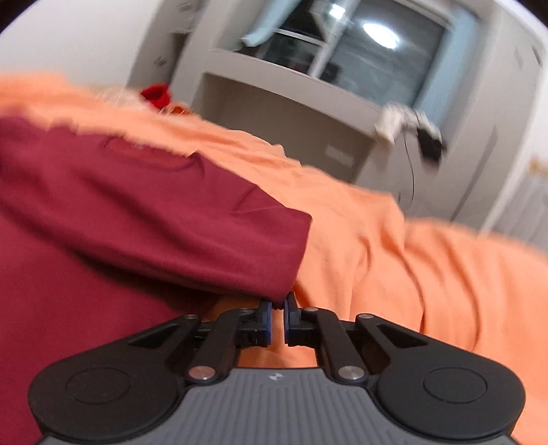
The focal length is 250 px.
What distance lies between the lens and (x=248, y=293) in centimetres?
12.9

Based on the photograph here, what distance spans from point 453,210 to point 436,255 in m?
1.43

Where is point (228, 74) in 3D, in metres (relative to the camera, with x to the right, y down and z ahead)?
(-0.342, -1.152, 1.489)

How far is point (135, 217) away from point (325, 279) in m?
0.17

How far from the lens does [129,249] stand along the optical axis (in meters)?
0.14

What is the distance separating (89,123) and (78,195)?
1.040 ft

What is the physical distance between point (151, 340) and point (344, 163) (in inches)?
82.80

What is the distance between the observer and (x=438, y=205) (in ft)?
4.67

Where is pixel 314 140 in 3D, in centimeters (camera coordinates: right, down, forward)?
(30.0, -81.5, 197.9)

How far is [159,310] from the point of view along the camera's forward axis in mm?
134

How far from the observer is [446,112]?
148.9 centimetres

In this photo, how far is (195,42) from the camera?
142.1 cm

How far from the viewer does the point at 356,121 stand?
55.55 inches

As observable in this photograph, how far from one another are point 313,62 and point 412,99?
39.03 inches

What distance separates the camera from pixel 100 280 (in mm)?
127

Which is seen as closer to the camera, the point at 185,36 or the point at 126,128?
the point at 126,128

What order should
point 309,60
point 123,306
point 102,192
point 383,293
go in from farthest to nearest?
point 309,60
point 383,293
point 102,192
point 123,306

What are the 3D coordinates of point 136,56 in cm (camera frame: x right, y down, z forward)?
(-108.0, -140.7, 135.3)

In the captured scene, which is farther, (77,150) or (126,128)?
(126,128)

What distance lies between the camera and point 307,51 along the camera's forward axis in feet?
6.16

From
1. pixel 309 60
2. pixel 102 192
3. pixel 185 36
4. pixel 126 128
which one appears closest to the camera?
pixel 102 192

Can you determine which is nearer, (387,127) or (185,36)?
(387,127)

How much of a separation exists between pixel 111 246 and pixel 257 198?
0.18 m
